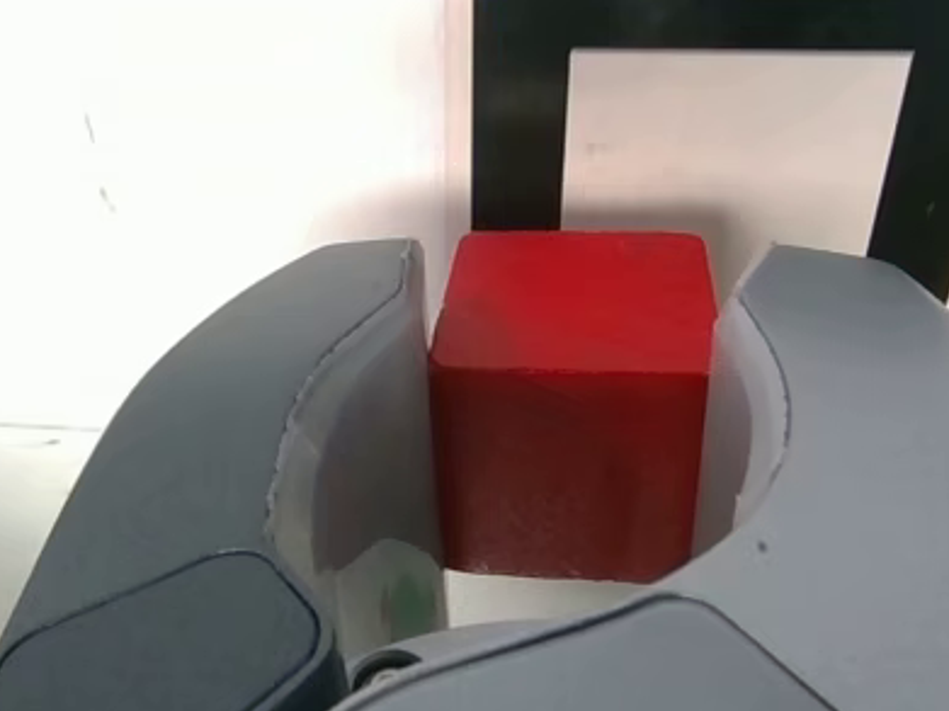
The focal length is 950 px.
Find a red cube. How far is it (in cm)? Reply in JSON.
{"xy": [615, 464], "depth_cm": 12.7}
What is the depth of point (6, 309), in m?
0.217
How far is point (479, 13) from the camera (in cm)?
17.4
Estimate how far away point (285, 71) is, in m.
0.183
